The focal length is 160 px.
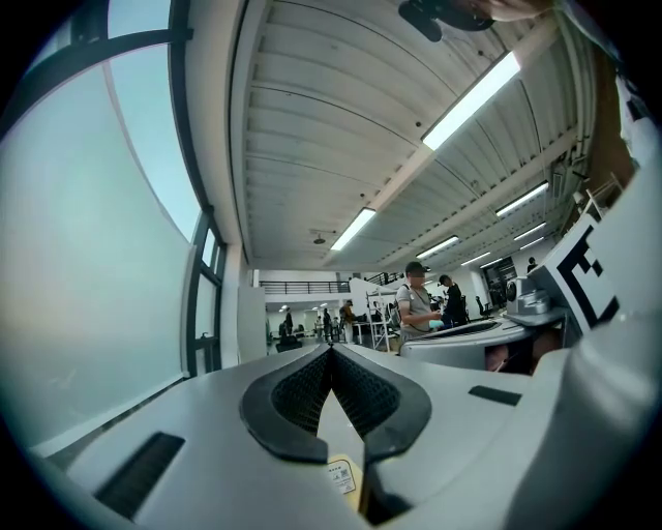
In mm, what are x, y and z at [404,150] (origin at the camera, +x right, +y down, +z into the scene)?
(858, -1355, 1431)

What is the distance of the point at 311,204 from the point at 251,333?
81.83 inches

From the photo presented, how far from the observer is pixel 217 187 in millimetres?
1325

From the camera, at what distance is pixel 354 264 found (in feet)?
14.524

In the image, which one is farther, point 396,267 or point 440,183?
point 396,267

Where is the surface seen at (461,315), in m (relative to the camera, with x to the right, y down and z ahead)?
(2.502, 0.867, 2.387)

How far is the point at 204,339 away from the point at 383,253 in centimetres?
418.9

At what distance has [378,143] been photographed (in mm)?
1360

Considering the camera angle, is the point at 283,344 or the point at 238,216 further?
the point at 283,344

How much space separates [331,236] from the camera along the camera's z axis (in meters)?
3.112

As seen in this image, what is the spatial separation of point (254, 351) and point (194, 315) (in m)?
1.091

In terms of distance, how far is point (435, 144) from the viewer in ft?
3.401

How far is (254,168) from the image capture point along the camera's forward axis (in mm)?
1497

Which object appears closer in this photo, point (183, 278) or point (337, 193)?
point (183, 278)

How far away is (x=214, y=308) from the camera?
6.163ft

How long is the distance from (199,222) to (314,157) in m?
1.457

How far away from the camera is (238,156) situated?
116.5 centimetres

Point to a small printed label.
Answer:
(338, 477)
